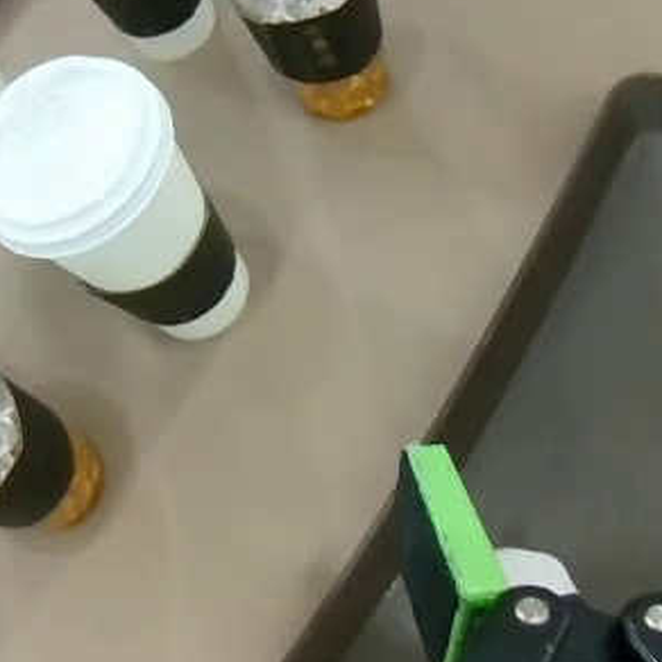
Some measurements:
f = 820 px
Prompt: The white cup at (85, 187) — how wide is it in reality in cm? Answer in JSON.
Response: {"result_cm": 8.0}

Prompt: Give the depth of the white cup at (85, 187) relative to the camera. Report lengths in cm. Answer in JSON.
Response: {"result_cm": 30.8}

